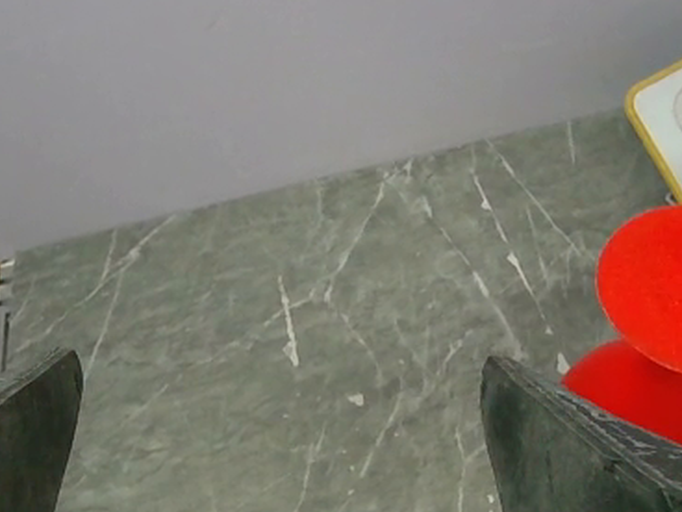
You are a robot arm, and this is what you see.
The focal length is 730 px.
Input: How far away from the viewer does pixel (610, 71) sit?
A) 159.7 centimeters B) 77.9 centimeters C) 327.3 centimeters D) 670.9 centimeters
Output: B
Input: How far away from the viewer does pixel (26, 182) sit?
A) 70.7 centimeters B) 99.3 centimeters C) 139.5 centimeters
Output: A
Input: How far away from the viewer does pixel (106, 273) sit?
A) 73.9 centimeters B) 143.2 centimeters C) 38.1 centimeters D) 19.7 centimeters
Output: A
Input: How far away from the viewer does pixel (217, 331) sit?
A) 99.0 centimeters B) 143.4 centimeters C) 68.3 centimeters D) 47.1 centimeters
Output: C
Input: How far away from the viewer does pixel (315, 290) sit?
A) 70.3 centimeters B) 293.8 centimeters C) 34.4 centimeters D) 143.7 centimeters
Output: A
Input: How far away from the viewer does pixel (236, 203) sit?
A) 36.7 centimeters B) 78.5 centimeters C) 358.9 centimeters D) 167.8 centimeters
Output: B
